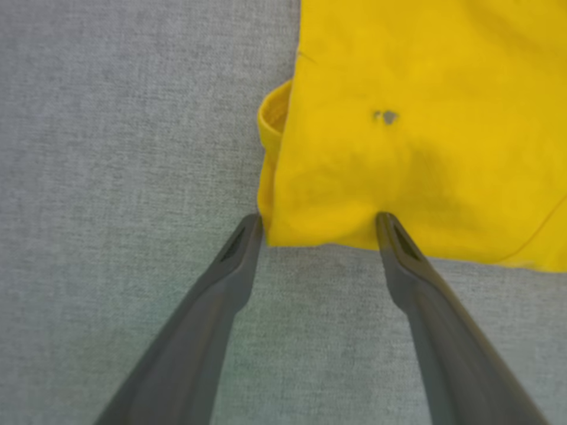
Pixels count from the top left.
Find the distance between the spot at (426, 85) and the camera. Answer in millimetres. 97
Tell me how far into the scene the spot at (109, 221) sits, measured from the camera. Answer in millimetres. 110
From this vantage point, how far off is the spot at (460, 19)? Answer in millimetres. 99
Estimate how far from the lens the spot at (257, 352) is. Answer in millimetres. 111
